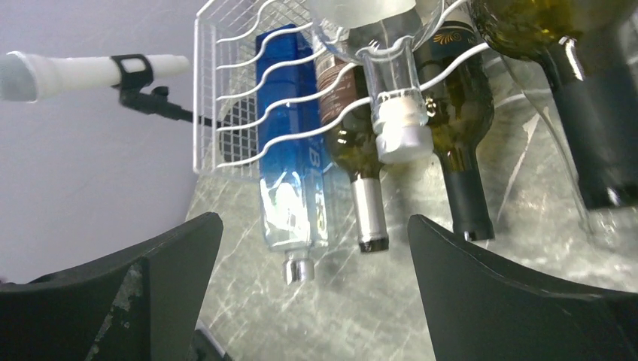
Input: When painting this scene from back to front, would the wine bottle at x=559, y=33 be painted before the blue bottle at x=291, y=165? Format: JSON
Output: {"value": "no"}
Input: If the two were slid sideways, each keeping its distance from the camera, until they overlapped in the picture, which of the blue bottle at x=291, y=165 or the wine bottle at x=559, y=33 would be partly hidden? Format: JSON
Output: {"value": "the blue bottle"}
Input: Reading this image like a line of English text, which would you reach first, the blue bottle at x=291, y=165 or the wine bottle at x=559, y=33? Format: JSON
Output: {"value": "the blue bottle"}
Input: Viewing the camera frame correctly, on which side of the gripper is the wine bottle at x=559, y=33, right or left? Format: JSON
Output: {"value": "right"}
